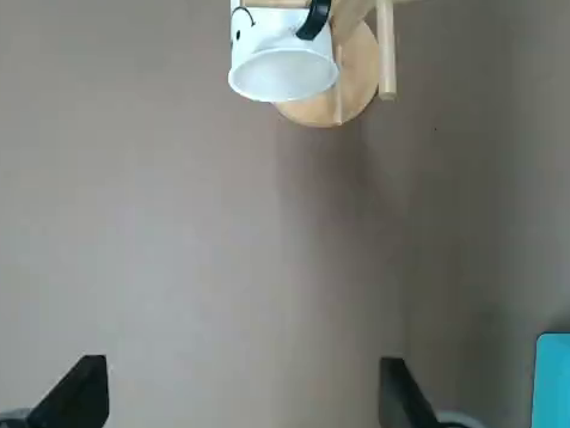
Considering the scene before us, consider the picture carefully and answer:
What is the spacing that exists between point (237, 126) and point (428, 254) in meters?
0.299

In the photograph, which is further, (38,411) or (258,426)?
(258,426)

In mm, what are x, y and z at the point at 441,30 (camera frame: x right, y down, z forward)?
(197, -231, 586)

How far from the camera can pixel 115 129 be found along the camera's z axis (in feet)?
1.882

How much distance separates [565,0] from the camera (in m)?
0.591

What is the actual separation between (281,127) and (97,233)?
27.1 cm

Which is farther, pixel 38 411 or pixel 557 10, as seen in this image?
pixel 557 10

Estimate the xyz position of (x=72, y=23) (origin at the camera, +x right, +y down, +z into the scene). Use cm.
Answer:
(-26.2, -23.5, 55.8)

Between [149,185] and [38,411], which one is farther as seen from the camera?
[149,185]

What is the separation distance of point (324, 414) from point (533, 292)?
32.5cm

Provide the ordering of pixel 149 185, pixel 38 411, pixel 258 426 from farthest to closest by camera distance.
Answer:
pixel 258 426
pixel 149 185
pixel 38 411

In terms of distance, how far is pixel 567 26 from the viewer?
23.42 inches

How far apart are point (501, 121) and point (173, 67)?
1.385ft

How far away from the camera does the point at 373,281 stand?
613mm

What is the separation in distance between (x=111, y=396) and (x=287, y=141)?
408 millimetres

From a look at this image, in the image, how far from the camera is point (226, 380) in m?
0.614

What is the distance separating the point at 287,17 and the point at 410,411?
320mm

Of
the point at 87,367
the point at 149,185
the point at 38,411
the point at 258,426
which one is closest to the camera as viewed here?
the point at 38,411

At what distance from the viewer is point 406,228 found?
0.609 m

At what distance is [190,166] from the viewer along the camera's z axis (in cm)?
58.4

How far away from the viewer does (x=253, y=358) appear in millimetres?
614

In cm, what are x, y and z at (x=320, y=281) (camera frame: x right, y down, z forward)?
(4.6, 8.8, 60.9)

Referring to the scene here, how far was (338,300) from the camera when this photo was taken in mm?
613
